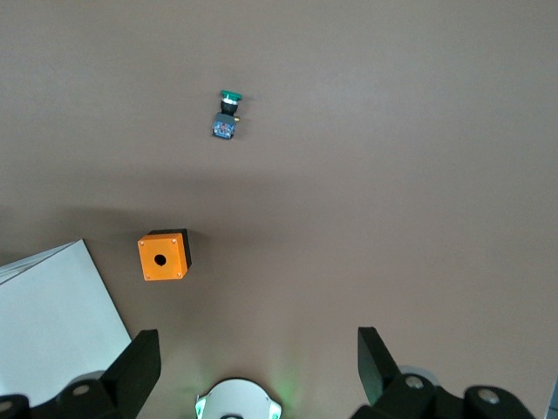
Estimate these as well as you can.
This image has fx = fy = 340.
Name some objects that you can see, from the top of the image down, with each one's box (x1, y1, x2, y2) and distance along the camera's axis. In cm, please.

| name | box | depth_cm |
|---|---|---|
| orange box | [138, 229, 191, 281] | 60.5 |
| white folded paper | [0, 240, 131, 406] | 54.2 |

